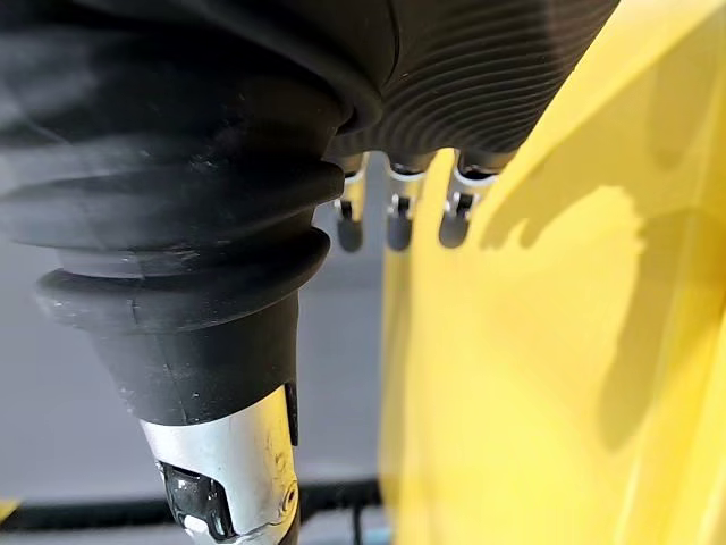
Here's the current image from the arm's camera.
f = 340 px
### How far into the scene is the surface at x=674, y=30, counting from the camera? I need it in mm. Roughly is fine.
Its depth is about 76 millimetres.

### How far into the scene is the surface at x=581, y=94, counting from the camera? I need it in mm. Roughly is fine.
Its depth is about 135 millimetres.

### How far into the scene is the surface at x=684, y=493, counting from the camera? I need it in mm. Roughly is fine.
Its depth is about 108 millimetres.

### How far into the scene is the surface at x=423, y=130, counting from the camera? I need it in mm. Roughly is fine.
Its depth is about 101 millimetres.

### How far into the scene is the surface at x=564, y=178, counting from the camera? I need it in mm. Roughly is fine.
Its depth is about 159 millimetres.

### How far into the scene is the surface at x=196, y=410, counting from the camera? I need it in mm. Roughly is fine.
Its depth is about 73 millimetres.

### How far off is the surface at x=720, y=293 from whoever took this picture? I need it in mm. Roughly is fine.
Close to 70 millimetres.

